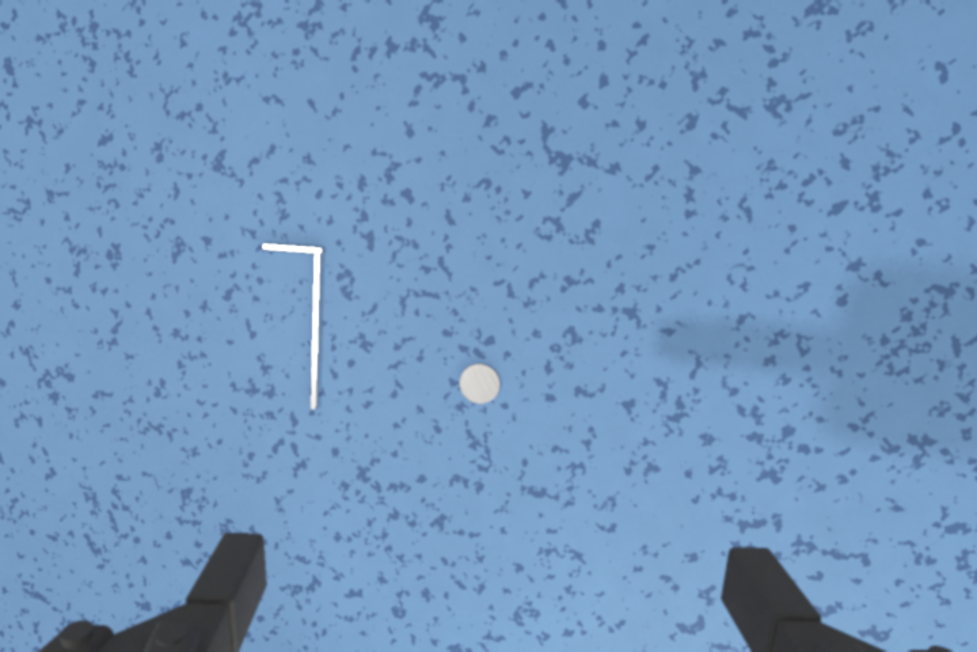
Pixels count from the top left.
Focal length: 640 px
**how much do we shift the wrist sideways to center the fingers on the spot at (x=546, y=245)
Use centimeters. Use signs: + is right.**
+3.5

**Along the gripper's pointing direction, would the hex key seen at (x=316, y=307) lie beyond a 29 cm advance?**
No.

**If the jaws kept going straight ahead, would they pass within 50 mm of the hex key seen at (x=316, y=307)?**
No.

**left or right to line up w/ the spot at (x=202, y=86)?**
left

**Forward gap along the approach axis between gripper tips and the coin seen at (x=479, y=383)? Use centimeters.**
18.7

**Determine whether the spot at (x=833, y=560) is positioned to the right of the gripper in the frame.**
Yes.

